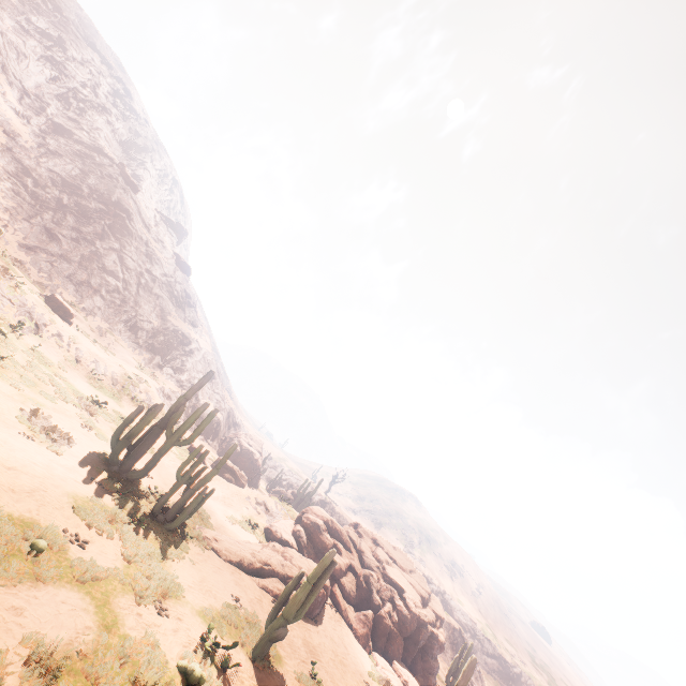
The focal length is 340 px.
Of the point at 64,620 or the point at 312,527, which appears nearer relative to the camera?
the point at 64,620

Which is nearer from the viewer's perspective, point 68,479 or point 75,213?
point 68,479

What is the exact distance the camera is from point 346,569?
21.6 meters

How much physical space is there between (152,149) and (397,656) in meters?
87.0

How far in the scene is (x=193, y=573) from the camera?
1155cm

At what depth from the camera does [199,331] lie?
5628cm

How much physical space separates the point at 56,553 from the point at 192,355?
41.8 m

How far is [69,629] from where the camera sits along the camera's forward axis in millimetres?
6266

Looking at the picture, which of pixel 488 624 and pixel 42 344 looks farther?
pixel 488 624

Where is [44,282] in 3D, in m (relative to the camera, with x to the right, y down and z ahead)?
(-27.33, -5.55, 31.41)

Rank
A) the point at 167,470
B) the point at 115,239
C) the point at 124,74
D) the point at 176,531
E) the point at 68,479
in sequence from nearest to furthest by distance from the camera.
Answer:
the point at 68,479 < the point at 176,531 < the point at 167,470 < the point at 115,239 < the point at 124,74

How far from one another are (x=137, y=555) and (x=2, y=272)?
65.7 feet

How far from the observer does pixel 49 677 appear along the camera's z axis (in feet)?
17.6

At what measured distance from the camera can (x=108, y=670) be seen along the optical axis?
6082mm

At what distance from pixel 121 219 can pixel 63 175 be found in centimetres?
715

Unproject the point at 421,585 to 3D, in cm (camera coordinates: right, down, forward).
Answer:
(560, 1726, 2439)

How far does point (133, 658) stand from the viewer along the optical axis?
6.66m

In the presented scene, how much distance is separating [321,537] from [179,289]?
1789 inches

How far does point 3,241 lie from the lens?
1147 inches

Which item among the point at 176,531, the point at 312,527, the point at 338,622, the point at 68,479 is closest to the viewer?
the point at 68,479

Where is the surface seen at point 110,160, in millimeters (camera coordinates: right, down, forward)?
(-35710, -28123, 52781)

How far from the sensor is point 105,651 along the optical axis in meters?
6.41

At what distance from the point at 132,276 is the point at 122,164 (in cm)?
2389
